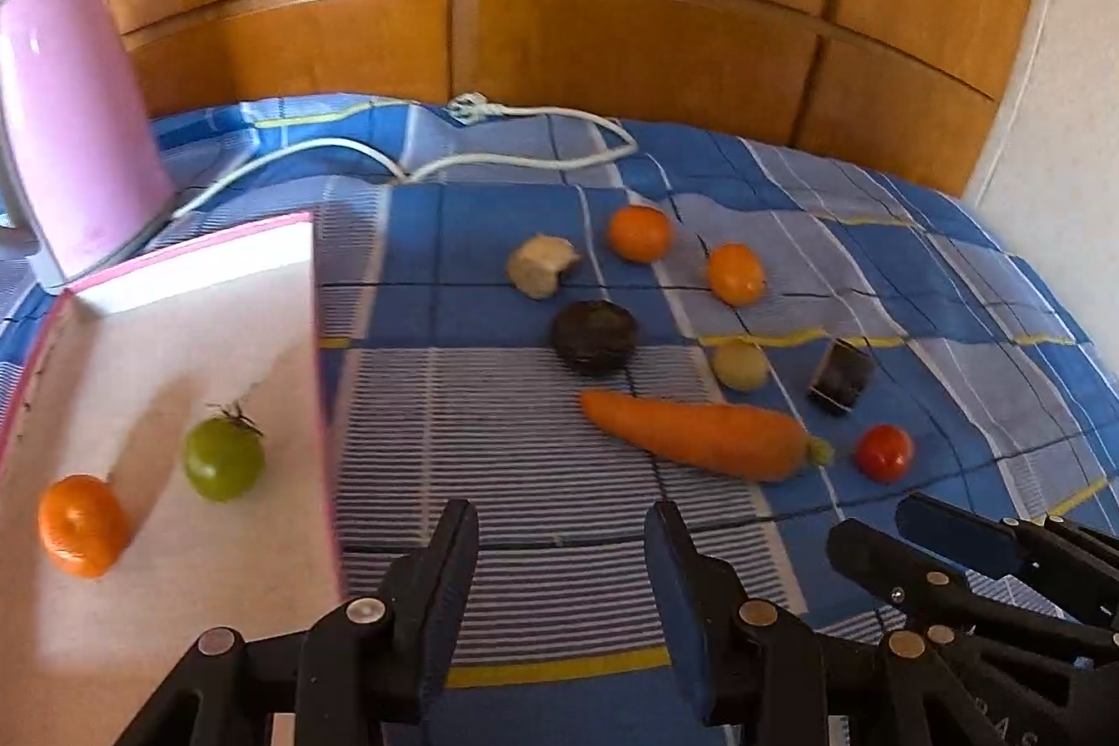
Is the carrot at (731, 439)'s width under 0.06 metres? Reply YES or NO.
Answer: YES
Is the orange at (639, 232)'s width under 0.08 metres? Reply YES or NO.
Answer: YES
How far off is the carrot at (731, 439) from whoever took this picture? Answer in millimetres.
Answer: 196 millimetres.
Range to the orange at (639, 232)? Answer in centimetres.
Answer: 29.5 centimetres or so.
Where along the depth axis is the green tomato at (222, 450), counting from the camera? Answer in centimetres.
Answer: I'd say 15.3 centimetres.
